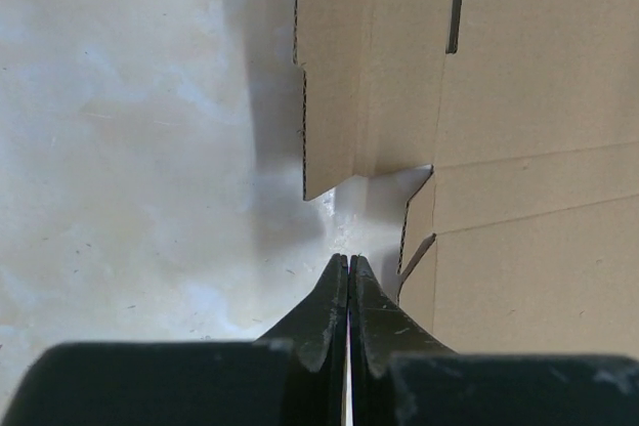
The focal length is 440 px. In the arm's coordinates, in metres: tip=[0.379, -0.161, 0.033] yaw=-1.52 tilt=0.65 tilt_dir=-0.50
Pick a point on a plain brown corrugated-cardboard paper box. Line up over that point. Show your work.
Plain brown corrugated-cardboard paper box: pixel (572, 104)
Where the gripper would land: (330, 247)
Offset right in the picture ≈ 0.108 m
Offset up in the picture ≈ 0.049 m
Picture right, in the arm's axes = (cos(yaw), sin(yaw)) = (cos(-1.52), sin(-1.52)) = (0.051, -0.999)
Picture up, in the arm's axes = (-sin(yaw), cos(yaw)) = (0.999, 0.051)
Move = offset right × picture right + offset up × picture up = 0.108 × (0.051, -0.999) + 0.049 × (0.999, 0.051) = (0.054, -0.105) m
Goal = tip + move = (0.379, -0.161) + (0.054, -0.105) = (0.433, -0.266) m
Distance to move = √(0.054² + (-0.105)²) = 0.118 m
Lined up before the move (within 0.02 m)? 0.118 ≥ 0.02, so no
